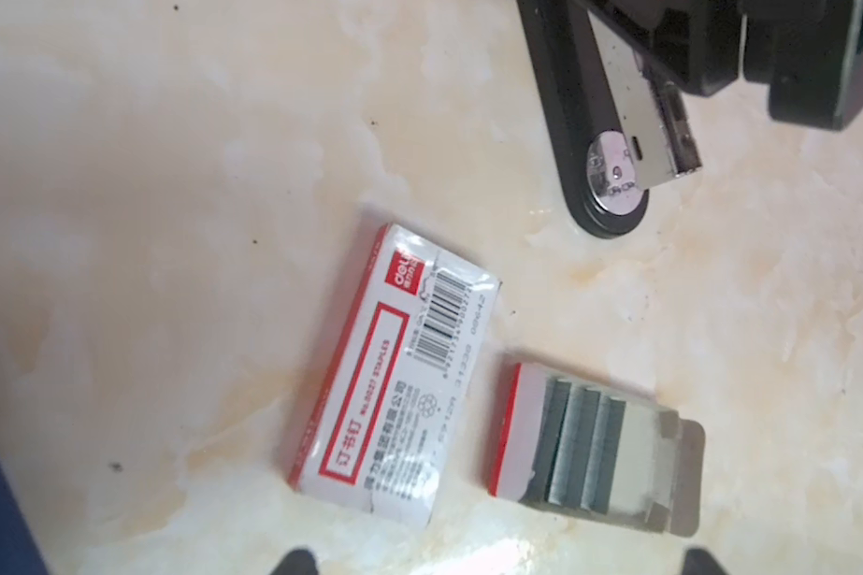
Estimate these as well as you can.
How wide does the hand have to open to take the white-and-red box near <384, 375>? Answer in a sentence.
Edge to edge, the white-and-red box near <384, 375> spans 3.9 cm.
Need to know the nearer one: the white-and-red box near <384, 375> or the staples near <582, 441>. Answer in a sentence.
Between the white-and-red box near <384, 375> and the staples near <582, 441>, the lens is nearest to the white-and-red box.
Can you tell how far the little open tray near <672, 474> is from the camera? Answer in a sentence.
The little open tray near <672, 474> appears at a camera distance of 22.6 cm.
